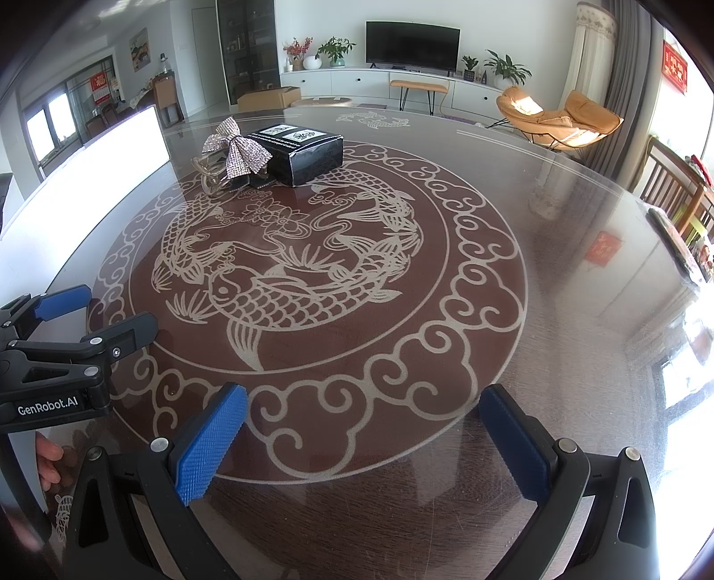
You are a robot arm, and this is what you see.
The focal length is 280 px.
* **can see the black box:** Yes
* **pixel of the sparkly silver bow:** (241,149)
